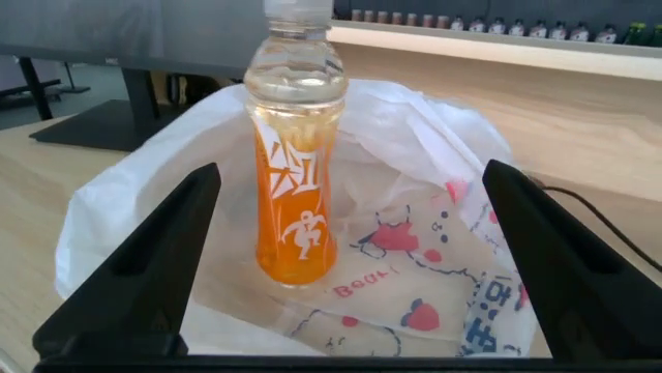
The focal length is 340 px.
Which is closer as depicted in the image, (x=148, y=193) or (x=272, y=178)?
(x=148, y=193)

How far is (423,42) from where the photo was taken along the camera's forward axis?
0.399m

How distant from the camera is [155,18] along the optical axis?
47.9 cm

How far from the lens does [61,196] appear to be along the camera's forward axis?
1.323 feet

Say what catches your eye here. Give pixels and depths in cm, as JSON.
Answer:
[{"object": "white shopping bag", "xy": [114, 207], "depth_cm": 16.7}]

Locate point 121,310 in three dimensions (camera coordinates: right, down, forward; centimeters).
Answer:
(-4.0, 2.3, 6.6)

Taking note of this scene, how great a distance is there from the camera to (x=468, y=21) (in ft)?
5.368

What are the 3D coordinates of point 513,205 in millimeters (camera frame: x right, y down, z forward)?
(58, 5, 103)

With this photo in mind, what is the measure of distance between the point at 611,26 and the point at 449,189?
173.4 centimetres

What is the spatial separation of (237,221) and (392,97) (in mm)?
184

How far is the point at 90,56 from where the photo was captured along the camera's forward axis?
518 mm

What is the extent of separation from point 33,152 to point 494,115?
26.79 inches

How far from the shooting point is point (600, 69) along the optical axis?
1.083 ft

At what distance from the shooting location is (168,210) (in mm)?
94

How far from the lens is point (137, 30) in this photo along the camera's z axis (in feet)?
1.608

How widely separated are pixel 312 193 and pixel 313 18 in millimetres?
108

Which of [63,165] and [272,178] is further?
[63,165]

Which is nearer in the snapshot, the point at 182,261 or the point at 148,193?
the point at 182,261
